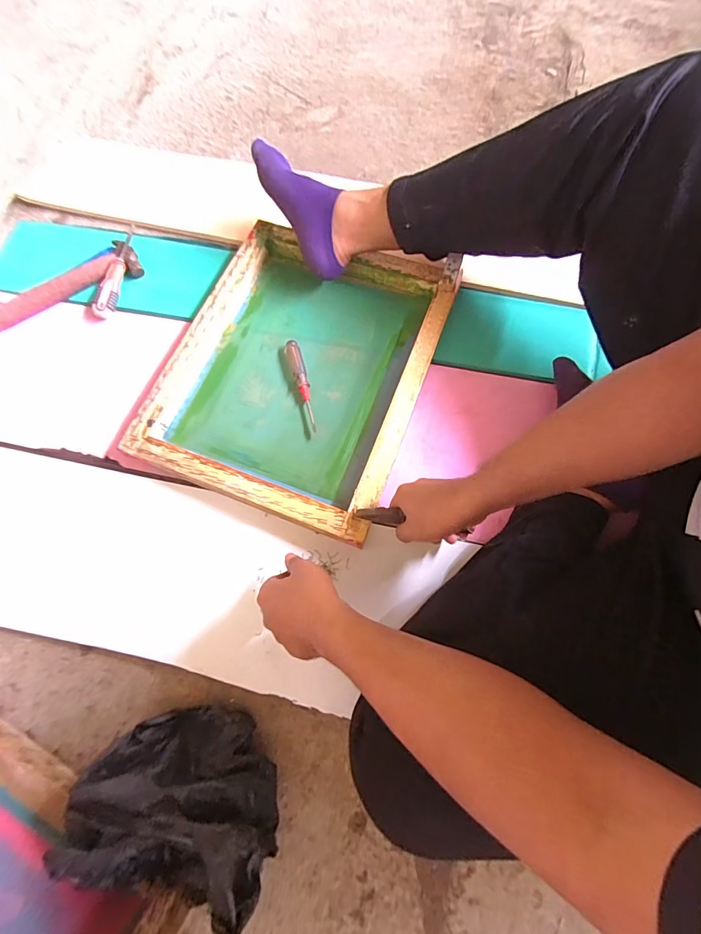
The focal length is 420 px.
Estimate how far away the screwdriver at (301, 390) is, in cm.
66.2
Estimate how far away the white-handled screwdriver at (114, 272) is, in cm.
73.3
